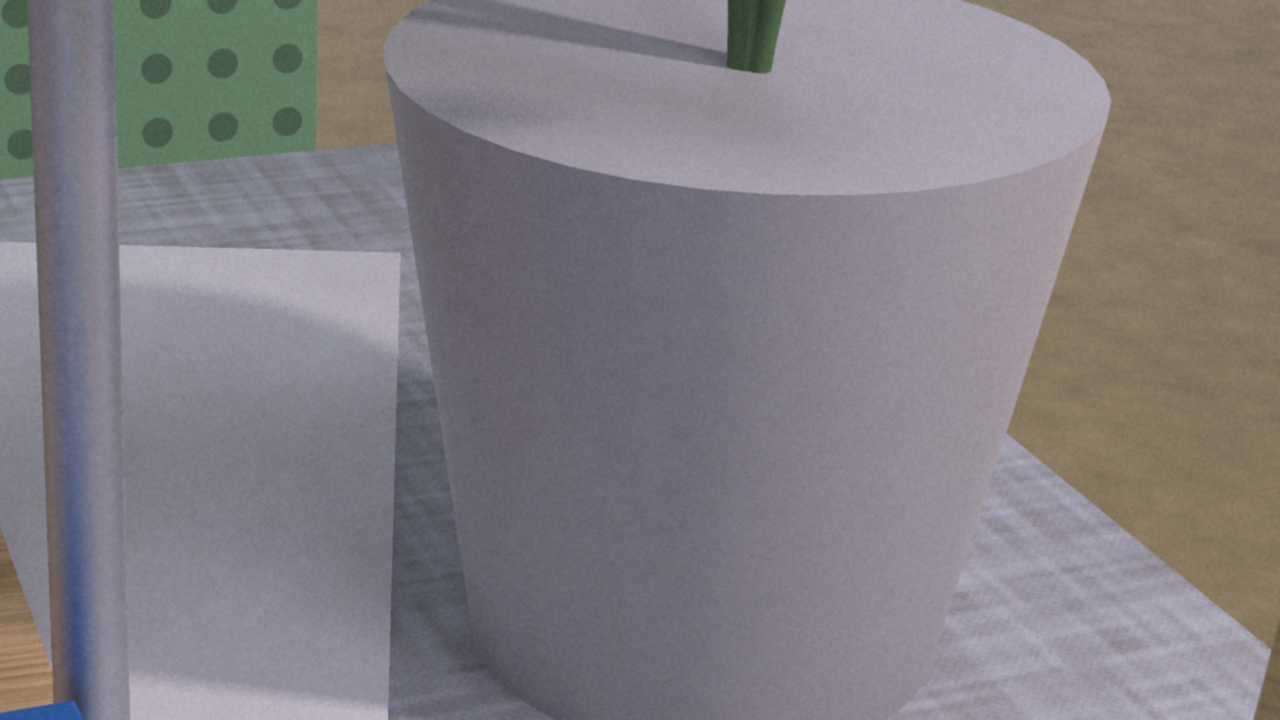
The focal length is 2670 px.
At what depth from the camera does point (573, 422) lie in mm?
402

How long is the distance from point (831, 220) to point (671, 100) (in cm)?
4.3

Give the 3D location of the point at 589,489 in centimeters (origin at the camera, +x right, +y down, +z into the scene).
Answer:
(-0.8, 2.0, 40.7)

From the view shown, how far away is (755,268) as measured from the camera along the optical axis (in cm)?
37.9

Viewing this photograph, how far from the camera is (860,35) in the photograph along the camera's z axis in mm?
442

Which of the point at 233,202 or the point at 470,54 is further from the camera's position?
the point at 233,202

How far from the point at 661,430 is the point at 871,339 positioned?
34mm

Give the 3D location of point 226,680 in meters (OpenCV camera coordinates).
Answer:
(-0.068, 0.053, 0.439)

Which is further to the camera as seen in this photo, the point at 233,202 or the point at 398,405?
the point at 233,202

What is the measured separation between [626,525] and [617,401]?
0.023 m

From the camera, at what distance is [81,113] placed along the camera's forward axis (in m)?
0.347

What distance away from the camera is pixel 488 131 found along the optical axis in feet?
1.275

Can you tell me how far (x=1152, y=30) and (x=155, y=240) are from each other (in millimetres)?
3228

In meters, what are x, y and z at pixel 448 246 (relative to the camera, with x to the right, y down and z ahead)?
(-0.029, -0.017, 0.405)

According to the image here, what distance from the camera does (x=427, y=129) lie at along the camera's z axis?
15.64 inches

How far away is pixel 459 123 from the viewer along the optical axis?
1.283 feet

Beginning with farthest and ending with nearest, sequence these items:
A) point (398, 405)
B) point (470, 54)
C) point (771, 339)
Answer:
point (398, 405), point (470, 54), point (771, 339)

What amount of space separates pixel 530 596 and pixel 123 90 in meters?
0.583

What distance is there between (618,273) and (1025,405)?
2.206m

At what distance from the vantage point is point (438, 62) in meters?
0.416

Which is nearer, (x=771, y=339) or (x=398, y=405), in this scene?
(x=771, y=339)

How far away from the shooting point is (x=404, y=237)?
624mm

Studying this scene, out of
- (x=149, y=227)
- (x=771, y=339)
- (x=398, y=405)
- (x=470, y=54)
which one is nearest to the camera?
(x=771, y=339)
